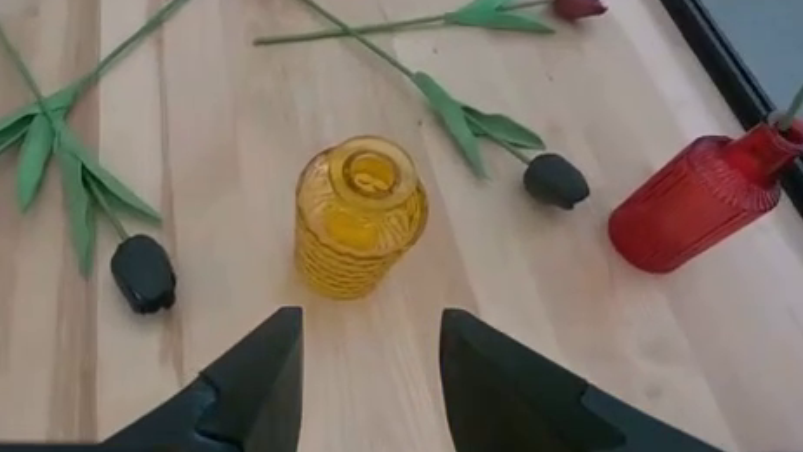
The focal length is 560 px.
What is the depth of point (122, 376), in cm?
31.3
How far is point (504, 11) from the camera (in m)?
0.514
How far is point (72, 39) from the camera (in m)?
0.425
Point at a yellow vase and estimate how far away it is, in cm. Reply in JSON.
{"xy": [360, 218], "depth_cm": 28.1}
